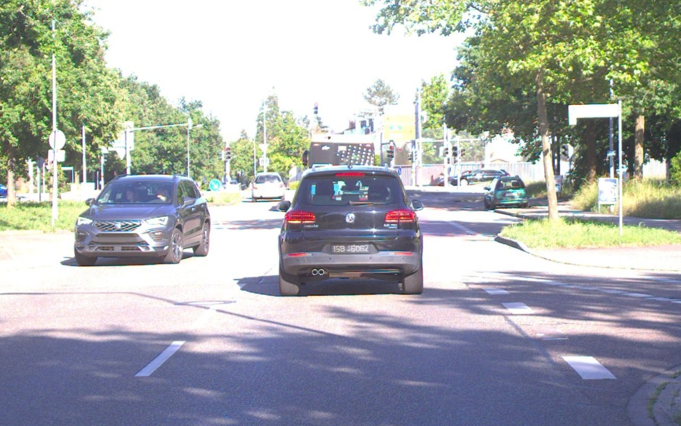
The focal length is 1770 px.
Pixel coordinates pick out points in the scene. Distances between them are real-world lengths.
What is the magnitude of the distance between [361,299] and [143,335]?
5.10 metres

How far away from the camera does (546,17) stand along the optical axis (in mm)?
38712

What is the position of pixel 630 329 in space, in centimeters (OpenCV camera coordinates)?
(290, 115, 1762)

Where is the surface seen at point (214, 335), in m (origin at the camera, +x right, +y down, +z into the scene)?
(-1.24, 1.20, 17.45)

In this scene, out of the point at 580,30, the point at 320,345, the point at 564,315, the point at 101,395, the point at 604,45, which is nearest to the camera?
the point at 101,395

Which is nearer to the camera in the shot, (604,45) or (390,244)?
(390,244)

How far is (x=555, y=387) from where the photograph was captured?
13.0 meters

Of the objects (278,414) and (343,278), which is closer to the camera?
(278,414)

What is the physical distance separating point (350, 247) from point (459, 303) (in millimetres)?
1485

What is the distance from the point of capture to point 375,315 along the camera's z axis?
19560 millimetres

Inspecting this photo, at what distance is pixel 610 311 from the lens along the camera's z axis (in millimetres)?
19701

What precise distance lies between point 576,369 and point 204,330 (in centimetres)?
510

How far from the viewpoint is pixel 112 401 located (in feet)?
40.5

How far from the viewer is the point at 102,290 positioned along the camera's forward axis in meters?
25.2

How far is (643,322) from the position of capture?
1830 centimetres

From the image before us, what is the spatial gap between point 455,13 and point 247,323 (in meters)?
21.5

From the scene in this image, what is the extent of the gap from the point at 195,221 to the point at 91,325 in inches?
504

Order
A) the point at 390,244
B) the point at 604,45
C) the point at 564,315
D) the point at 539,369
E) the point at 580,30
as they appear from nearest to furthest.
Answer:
the point at 539,369 < the point at 564,315 < the point at 390,244 < the point at 604,45 < the point at 580,30

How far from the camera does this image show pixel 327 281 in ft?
72.3

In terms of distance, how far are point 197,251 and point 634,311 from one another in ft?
45.2

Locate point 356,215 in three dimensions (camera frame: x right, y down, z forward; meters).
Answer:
(0.19, 0.02, 21.51)

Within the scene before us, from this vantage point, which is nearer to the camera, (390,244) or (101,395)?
(101,395)

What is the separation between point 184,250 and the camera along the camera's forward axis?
3158cm
